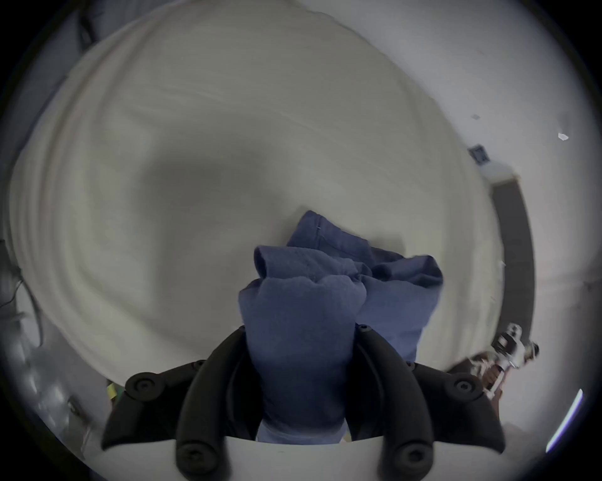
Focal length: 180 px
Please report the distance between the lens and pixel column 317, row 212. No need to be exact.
16 centimeters
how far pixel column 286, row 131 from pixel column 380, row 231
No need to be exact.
15 centimeters
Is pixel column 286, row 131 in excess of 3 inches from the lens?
yep
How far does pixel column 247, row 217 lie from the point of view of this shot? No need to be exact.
14 centimeters
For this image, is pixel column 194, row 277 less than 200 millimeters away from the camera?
yep
